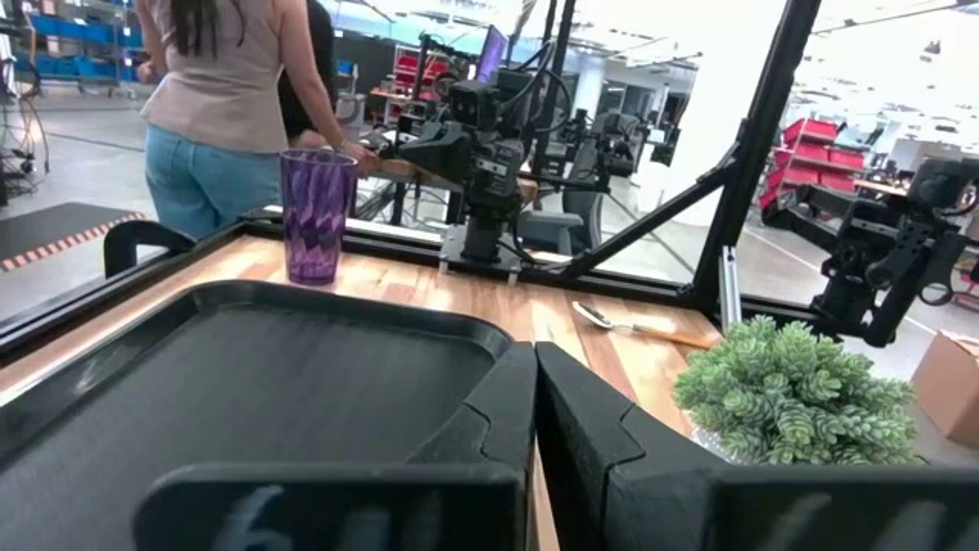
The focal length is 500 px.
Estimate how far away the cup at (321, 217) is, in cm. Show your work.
Physical size ≈ 7.3 cm
Opposite edges: (283, 217), (344, 217)
Size in pixels = 344 - 283 = 61 px
Distance = focal length * physical size / size in pixels = 500 * 7.3 / 61 = 59.8 cm
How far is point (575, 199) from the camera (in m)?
2.215
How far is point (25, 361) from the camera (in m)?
0.392
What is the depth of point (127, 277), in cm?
53.1
